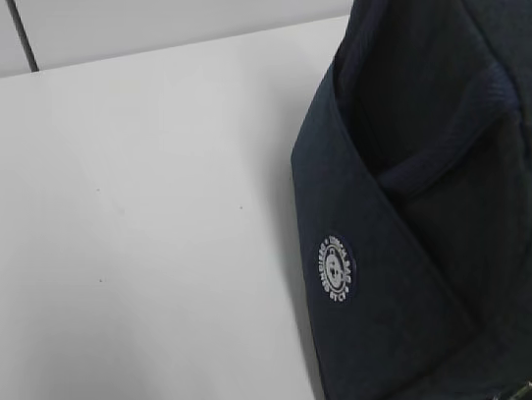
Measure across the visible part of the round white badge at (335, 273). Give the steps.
Physical size ≈ 3.6 cm
Opposite edges: (335, 236), (335, 301)
Apparent size = 301 - 236 = 65 px
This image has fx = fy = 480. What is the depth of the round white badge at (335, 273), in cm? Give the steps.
Depth = focal length · physical size / apparent size = 480 · 3.6 / 65 = 26.6 cm
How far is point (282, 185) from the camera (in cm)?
36.6
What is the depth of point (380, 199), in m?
0.226
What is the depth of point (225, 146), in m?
0.377
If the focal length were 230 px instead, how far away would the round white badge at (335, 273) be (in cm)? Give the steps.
Depth = focal length · physical size / apparent size = 230 · 3.6 / 65 = 12.7 cm
